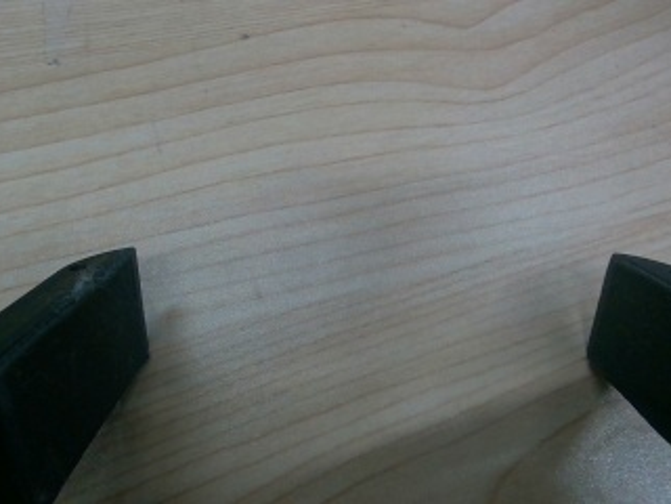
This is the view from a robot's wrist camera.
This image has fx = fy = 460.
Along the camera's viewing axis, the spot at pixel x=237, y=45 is 5 in out.
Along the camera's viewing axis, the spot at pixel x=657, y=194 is 5 in out.
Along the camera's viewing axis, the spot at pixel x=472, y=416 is 4 in out.
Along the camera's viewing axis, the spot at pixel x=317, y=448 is 4 in out.
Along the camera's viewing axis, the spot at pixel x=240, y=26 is 5 in out.
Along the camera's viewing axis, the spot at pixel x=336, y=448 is 4 in out.
